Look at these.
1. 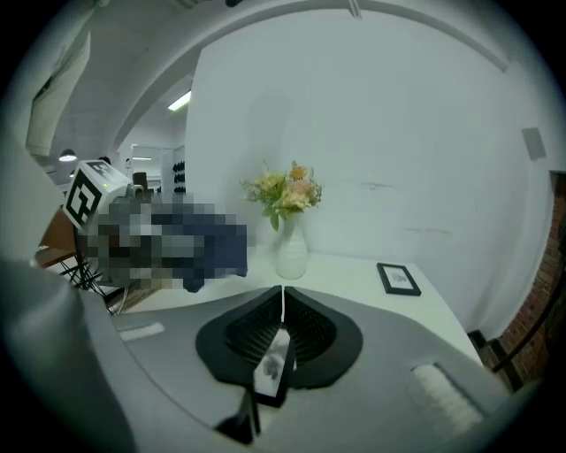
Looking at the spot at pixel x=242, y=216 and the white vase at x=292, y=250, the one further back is the spot at pixel x=242, y=216.
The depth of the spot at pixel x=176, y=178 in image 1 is 370.4 cm.
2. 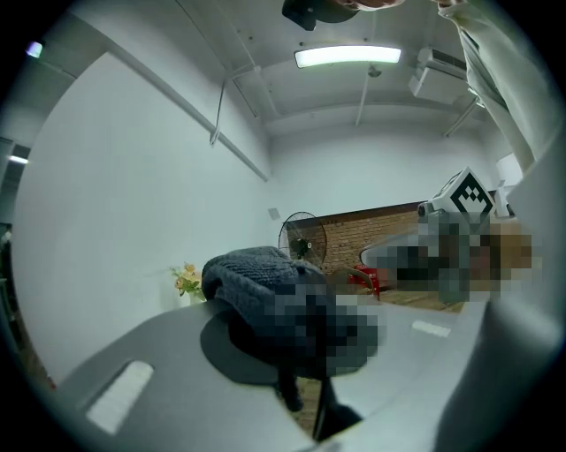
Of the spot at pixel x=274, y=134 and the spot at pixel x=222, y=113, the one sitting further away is the spot at pixel x=274, y=134.
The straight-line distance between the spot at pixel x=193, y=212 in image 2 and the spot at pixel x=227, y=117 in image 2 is 103.8 cm.
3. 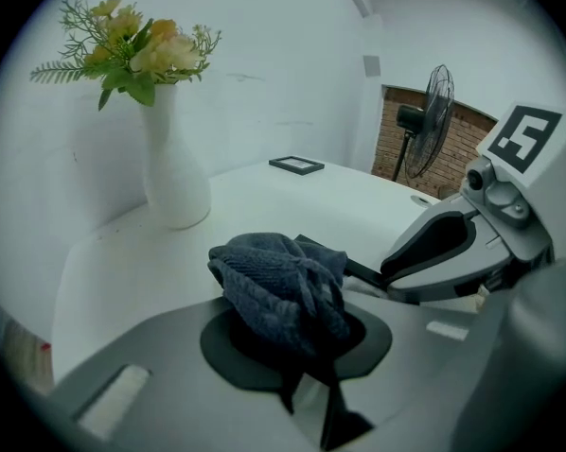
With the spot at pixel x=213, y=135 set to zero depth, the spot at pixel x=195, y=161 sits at -14.2 cm.
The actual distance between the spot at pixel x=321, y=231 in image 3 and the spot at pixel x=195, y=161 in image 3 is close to 21.6 cm.
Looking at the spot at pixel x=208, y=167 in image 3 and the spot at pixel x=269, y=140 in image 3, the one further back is the spot at pixel x=269, y=140 in image 3.
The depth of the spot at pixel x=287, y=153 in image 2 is 215.5 cm.
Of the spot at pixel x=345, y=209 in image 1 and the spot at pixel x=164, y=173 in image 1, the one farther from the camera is the spot at pixel x=164, y=173 in image 1.
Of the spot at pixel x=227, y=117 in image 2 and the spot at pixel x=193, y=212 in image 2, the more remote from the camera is the spot at pixel x=227, y=117 in image 2.
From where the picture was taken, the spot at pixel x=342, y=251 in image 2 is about 204.1 cm away.
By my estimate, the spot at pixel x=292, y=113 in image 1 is 44.0 cm from the camera.
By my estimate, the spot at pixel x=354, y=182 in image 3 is 34.3 cm from the camera.
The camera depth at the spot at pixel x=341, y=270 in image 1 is 41.0 cm.
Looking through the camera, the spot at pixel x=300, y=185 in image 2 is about 205.8 cm away.
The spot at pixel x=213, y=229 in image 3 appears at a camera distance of 20.6 cm.
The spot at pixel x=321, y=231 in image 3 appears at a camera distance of 20.2 cm.
